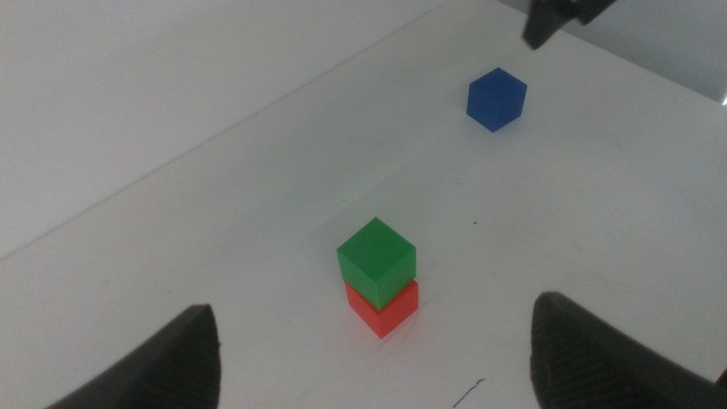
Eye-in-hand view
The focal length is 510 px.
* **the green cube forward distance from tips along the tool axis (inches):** 12.0
